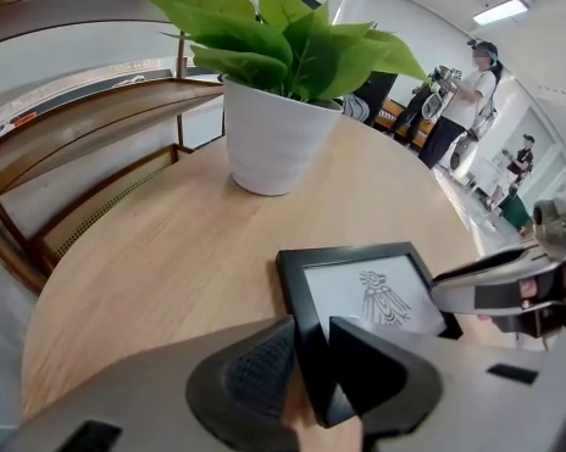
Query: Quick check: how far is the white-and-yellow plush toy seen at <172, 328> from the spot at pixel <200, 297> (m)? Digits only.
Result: can't see any white-and-yellow plush toy
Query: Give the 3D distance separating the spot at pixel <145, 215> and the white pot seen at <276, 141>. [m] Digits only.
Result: 0.126
